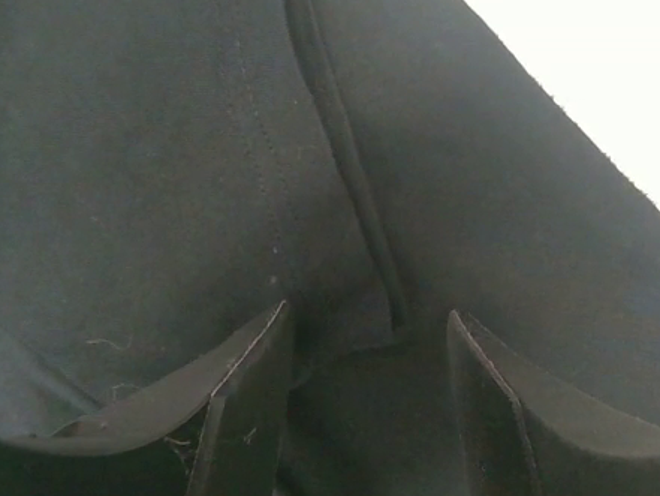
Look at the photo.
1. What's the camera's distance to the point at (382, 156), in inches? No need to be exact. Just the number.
6
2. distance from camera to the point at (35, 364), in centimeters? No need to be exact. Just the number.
17
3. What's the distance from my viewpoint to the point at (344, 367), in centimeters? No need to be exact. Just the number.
16
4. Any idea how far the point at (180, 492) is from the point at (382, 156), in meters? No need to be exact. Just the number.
0.09
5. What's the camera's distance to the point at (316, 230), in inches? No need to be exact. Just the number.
6
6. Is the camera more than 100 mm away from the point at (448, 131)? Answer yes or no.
yes
